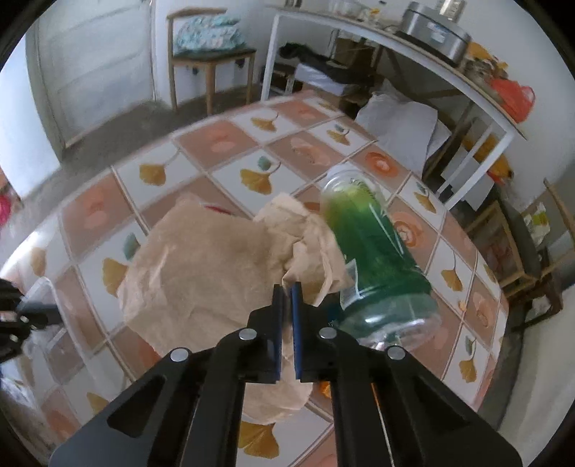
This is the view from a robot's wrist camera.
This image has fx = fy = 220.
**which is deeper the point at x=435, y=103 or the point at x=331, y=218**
The point at x=435, y=103.

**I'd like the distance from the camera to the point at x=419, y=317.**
9.8 cm.

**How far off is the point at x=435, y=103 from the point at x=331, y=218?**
177.4 cm.

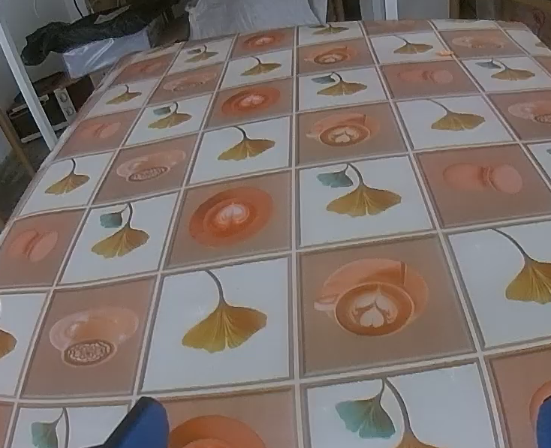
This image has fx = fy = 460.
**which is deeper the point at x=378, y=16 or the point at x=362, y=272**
The point at x=378, y=16.

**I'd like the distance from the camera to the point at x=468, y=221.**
29.4 cm.

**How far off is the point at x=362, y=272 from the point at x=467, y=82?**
29.3 cm.

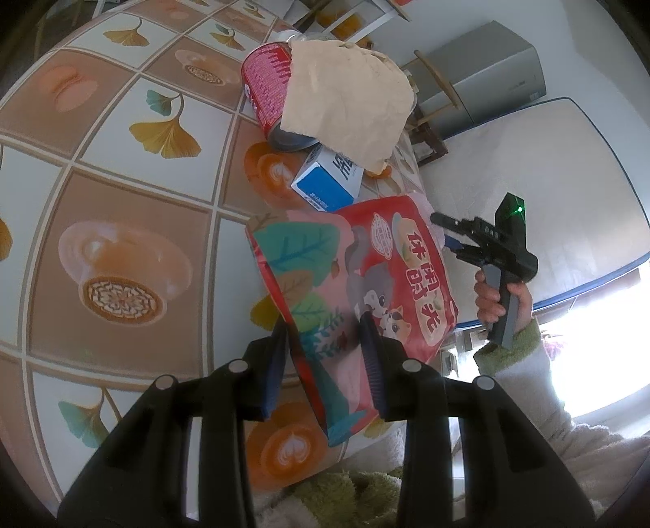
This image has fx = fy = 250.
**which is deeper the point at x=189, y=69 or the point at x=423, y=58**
The point at x=423, y=58.

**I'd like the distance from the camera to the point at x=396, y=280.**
15.5 cm.

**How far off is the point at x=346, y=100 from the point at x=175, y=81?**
14.2 cm.

